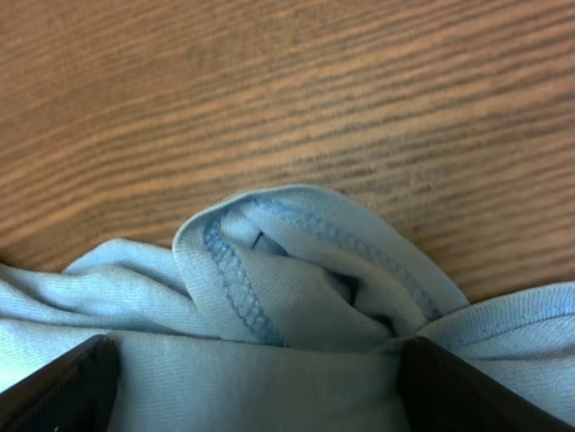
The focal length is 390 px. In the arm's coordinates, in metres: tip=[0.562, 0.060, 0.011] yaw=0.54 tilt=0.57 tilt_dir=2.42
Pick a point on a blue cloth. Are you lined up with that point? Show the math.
Blue cloth: pixel (259, 318)
Spot straight below the gripper: (263, 349)
Error right in the picture: about -0.001 m
Error up in the picture: about 0.008 m
Picture right, in the arm's axes = (cos(yaw), sin(yaw)) = (cos(0.54), sin(0.54)) = (0.858, 0.514)
Picture up, in the arm's axes = (-sin(yaw), cos(yaw)) = (-0.514, 0.858)
Move = error right * picture right + error up * picture up = -0.001 * (0.858, 0.514) + 0.008 * (-0.514, 0.858) = (-0.005, 0.006) m
Goal = tip + move = (0.562, 0.060) + (-0.005, 0.006) = (0.557, 0.066) m
Distance to move = sqrt((-0.005)^2 + 0.006^2) = 0.008 m
Lined up (within 0.02 m)? 0.008 < 0.02, so yes
